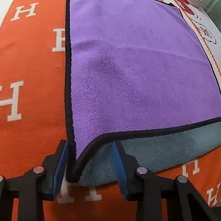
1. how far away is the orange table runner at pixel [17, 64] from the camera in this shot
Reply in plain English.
Looking through the camera, the orange table runner at pixel [17, 64] is about 13 cm away.
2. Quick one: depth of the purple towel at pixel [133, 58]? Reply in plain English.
The distance between the lens and the purple towel at pixel [133, 58] is 17 cm.
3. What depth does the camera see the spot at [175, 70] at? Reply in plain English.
The camera sees the spot at [175, 70] at a depth of 19 cm.
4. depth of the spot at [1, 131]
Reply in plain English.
The spot at [1, 131] sits 11 cm from the camera.
